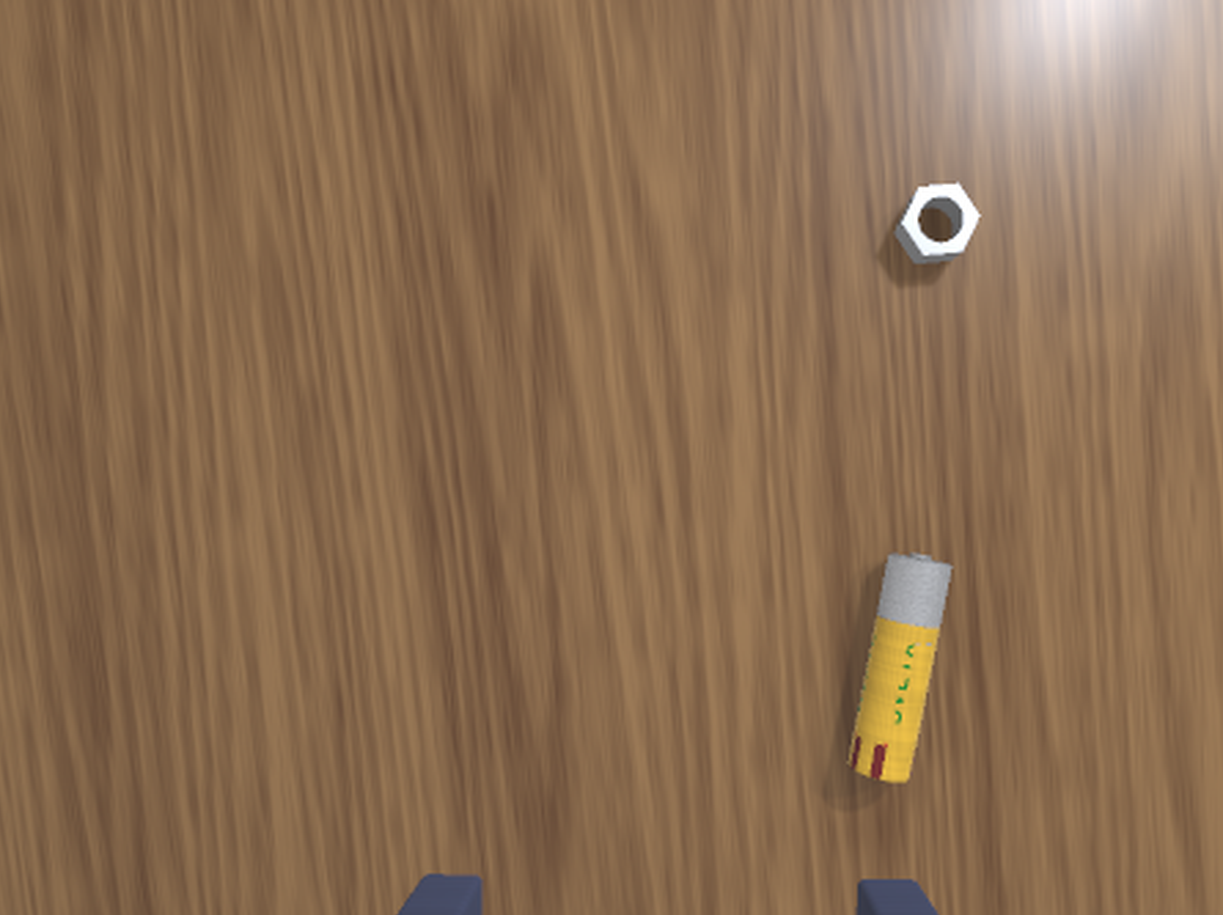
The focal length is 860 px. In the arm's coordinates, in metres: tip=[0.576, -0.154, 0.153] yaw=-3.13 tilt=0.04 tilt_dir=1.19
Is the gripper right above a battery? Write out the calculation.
Battery: pixel (900, 666)
Spot straight below the gripper: (677, 713)
Error right in the image ~ 0.064 m
Error up in the image ~ 0.019 m
Image right, in the arm's axes = (cos(yaw), sin(yaw)) = (cos(-3.13), sin(-3.13)) = (-1.000, -0.012)
Image up, in the arm's axes = (-sin(yaw), cos(yaw)) = (0.012, -1.000)
Move = error right * image right + error up * image up = 0.064 * (-1.000, -0.012) + 0.019 * (0.012, -1.000) = (-0.064, -0.020) m
New position = tip + move = (0.576, -0.154) + (-0.064, -0.020) = (0.512, -0.174) m
Distance to move = sqrt((-0.064)**2 + (-0.020)**2) = 0.067 m
Lined up (within 0.02 m)? 0.067 >= 0.02, so no
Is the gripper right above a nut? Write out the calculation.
Nut: pixel (952, 207)
Spot straight below the gripper: (677, 713)
Error right in the image ~ 0.079 m
Error up in the image ~ 0.152 m
Image right, in the arm's axes = (cos(yaw), sin(yaw)) = (cos(-3.13), sin(-3.13)) = (-1.000, -0.012)
Image up, in the arm's axes = (-sin(yaw), cos(yaw)) = (0.012, -1.000)
Move = error right * image right + error up * image up = 0.079 * (-1.000, -0.012) + 0.152 * (0.012, -1.000) = (-0.077, -0.153) m
New position = tip + move = (0.576, -0.154) + (-0.077, -0.153) = (0.499, -0.307) m
Distance to move = sqrt((-0.077)**2 + (-0.153)**2) = 0.171 m
Lined up (within 0.02 m)? 0.171 >= 0.02, so no
